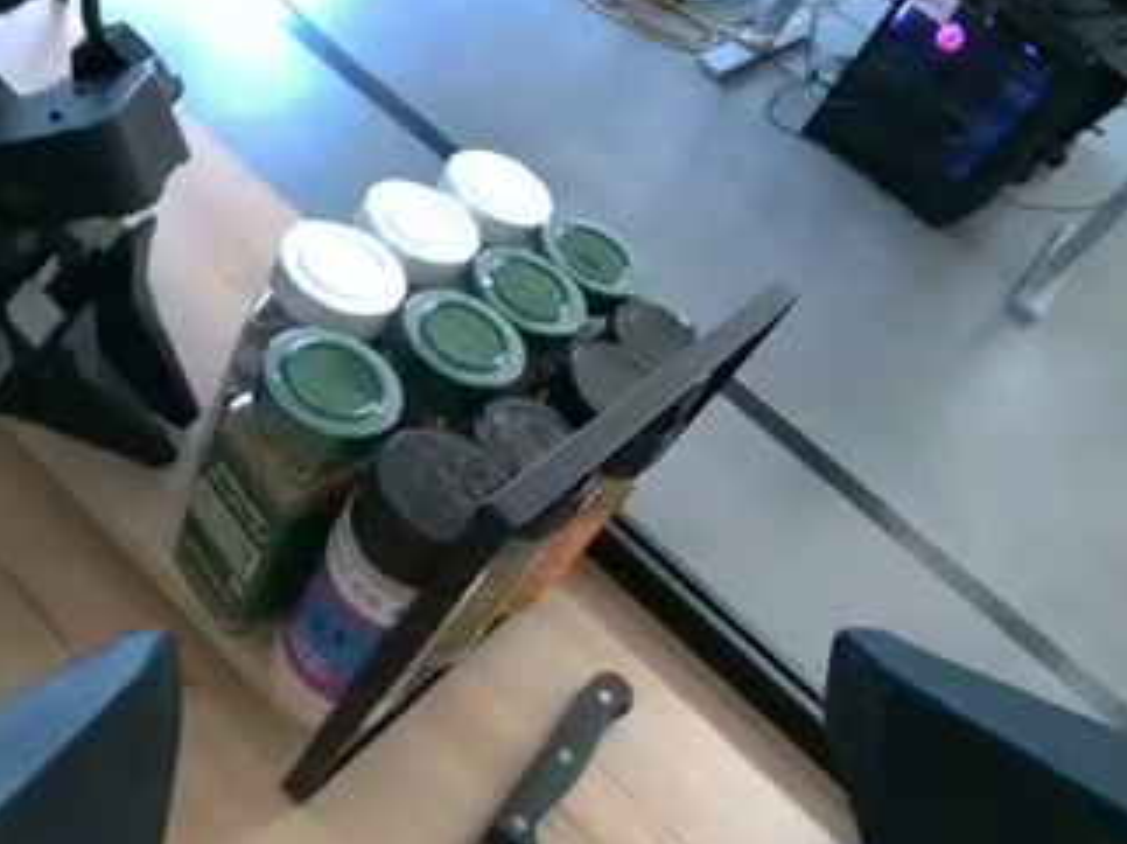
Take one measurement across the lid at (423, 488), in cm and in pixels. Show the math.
True size ≈ 4.6 cm
Edges: (369, 555), (464, 439)
Size in the image = √((464 - 369)² + (555 - 439)²) = 150 px
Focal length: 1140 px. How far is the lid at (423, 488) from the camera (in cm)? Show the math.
Depth = focal length · true size / size in the image = 1140 · 4.6 / 150 = 35.0 cm
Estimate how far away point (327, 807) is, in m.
0.422
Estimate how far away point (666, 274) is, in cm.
231.8
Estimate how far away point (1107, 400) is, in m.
2.667
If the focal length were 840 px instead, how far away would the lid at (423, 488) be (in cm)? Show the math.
Depth = focal length · true size / size in the image = 840 · 4.6 / 150 = 25.8 cm
